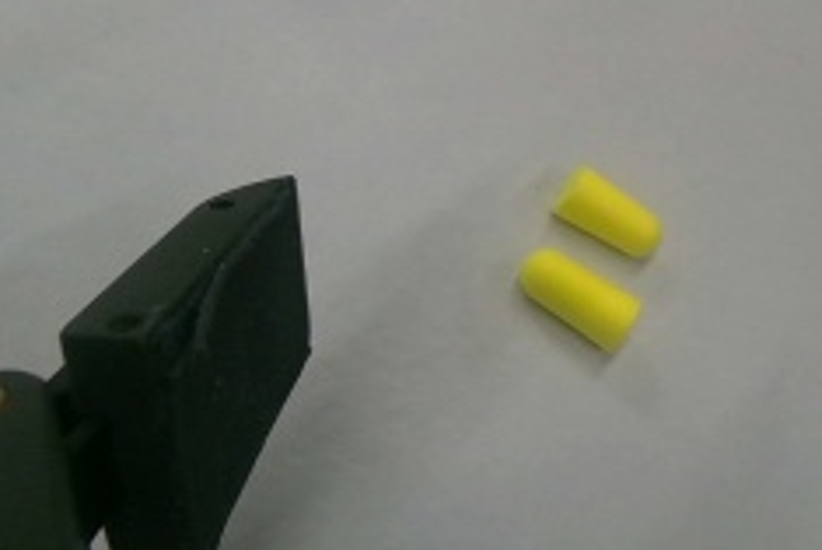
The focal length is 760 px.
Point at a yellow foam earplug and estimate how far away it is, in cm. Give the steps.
Location: (592, 306)
Edge pixels: (526, 267), (628, 328)
Size in pixels = √((628 - 526)² + (328 - 267)²) = 119 px
Physical size ≈ 2.4 cm
Distance = focal length · physical size / size in pixels = 760 · 2.4 / 119 = 15.3 cm
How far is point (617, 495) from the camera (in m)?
0.147
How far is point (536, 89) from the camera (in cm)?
19.1
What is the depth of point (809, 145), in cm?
22.2
